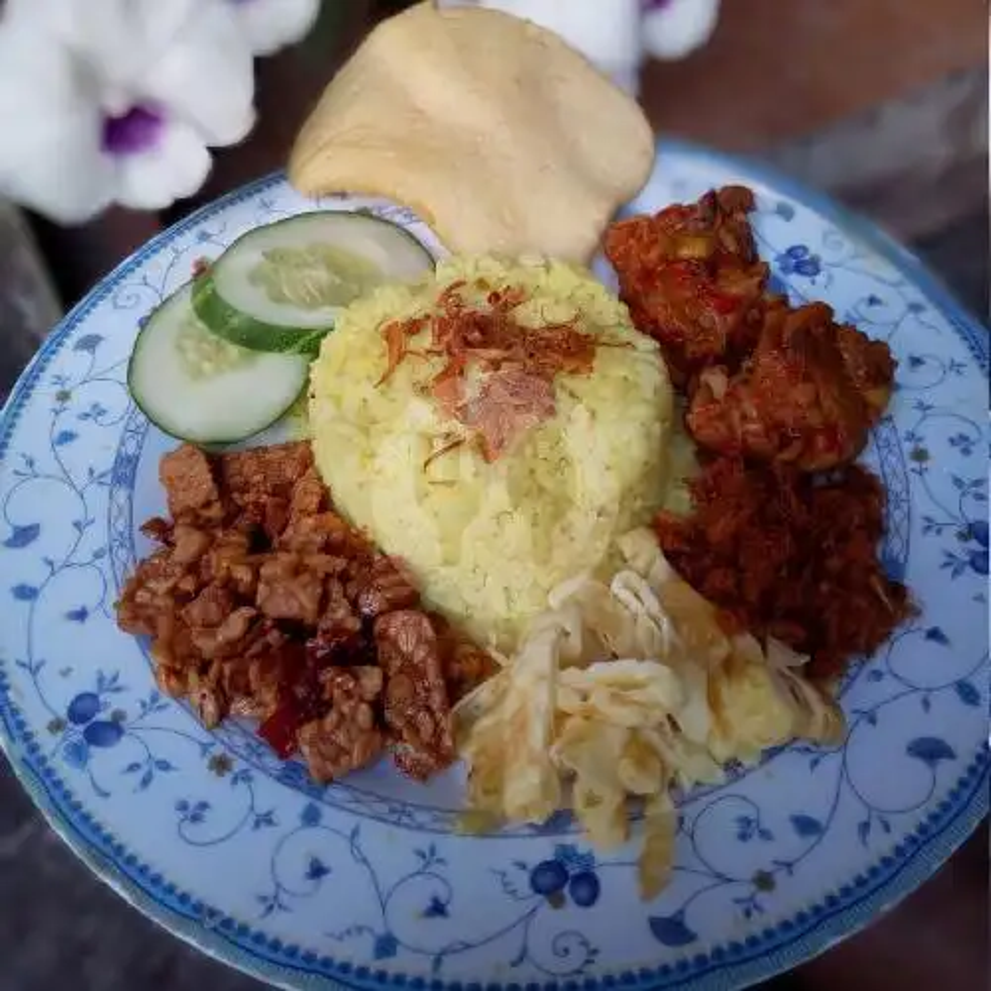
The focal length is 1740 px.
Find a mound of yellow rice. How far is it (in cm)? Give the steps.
Position in the image: (508, 496)
Endpoints: (314, 389), (659, 504)
Size in pixels = √((659 - 314)² + (504 - 389)²) = 364 px
Real size ≈ 8.5 cm
Distance from the camera = focal length · real size / size in pixels = 1740 · 8.5 / 364 = 40.6 cm
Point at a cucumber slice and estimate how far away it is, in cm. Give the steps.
Position in the image: (302, 278)
Endpoints: (197, 314), (413, 236)
Size in pixels = √((413 - 197)² + (314 - 236)²) = 230 px
Real size ≈ 5.8 cm
Distance from the camera = focal length · real size / size in pixels = 1740 · 5.8 / 230 = 43.9 cm
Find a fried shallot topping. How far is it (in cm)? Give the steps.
Position in the image: (492, 363)
Endpoints: (383, 331), (587, 373)
Size in pixels = √((587 - 383)² + (373 - 331)²) = 208 px
Real size ≈ 4.8 cm
Distance from the camera = focal length · real size / size in pixels = 1740 · 4.8 / 208 = 40.2 cm
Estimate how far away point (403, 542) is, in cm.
40.7
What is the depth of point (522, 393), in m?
0.399
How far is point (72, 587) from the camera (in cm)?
39.9
